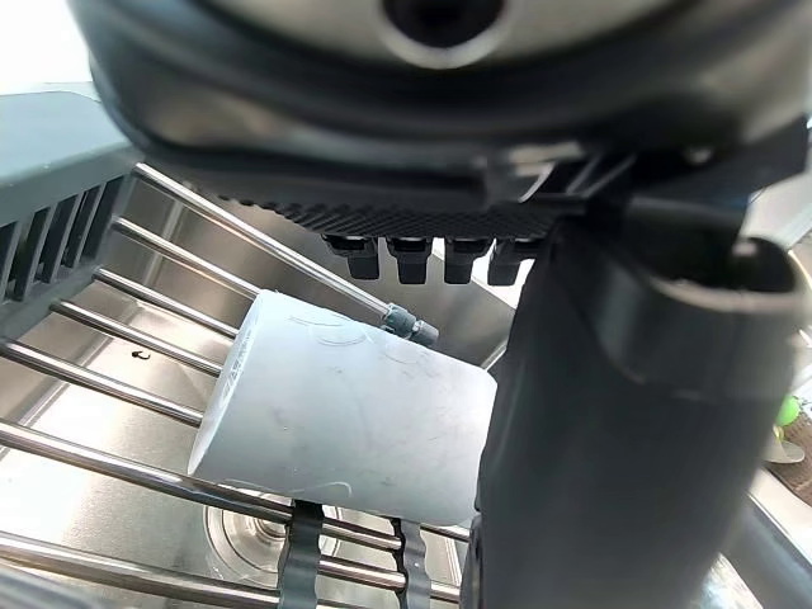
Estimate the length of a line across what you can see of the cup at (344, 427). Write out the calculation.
Real size ≈ 7.4 cm
Edges: (328, 503), (366, 323)
Apparent size = sqrt((366 - 328)^2 + (503 - 323)^2) = 184 px
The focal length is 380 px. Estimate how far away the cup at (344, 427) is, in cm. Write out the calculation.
Distance from the camera = focal length * real size / apparent size = 380 * 7.4 / 184 = 15.3 cm
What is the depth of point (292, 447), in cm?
13.9
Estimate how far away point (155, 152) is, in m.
0.05
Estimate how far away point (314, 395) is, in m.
0.14
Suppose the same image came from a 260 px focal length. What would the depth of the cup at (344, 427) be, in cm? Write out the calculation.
Distance from the camera = focal length * real size / apparent size = 260 * 7.4 / 184 = 10.5 cm
